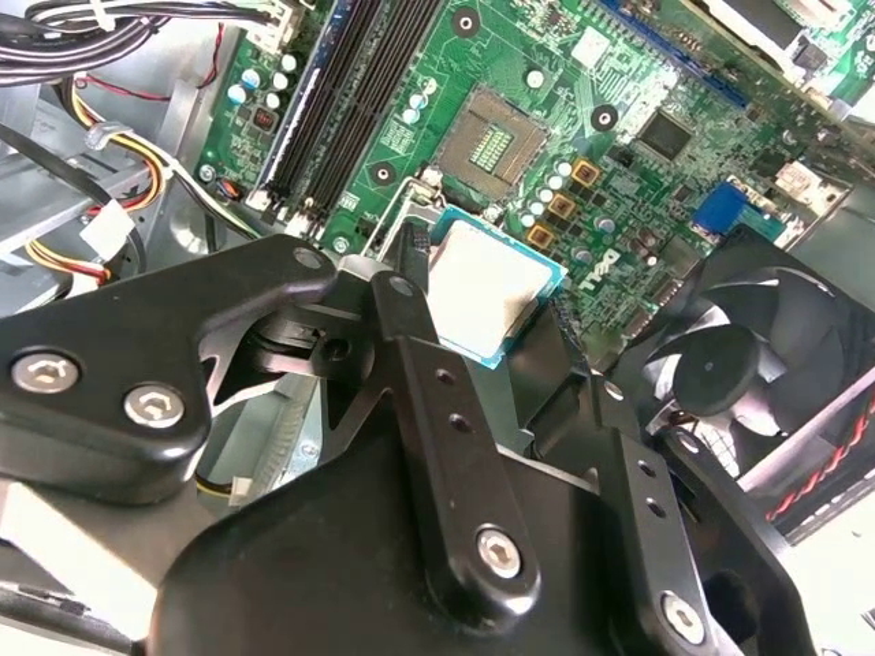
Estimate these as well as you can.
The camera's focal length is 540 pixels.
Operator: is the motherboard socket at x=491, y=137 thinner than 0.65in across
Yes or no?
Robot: no
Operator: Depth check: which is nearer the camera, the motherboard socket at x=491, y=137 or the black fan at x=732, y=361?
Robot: black fan
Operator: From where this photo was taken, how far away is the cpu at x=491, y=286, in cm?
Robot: 14.8
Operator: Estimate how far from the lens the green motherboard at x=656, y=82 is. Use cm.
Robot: 24.0
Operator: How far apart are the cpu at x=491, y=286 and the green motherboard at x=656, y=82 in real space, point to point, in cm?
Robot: 15.8
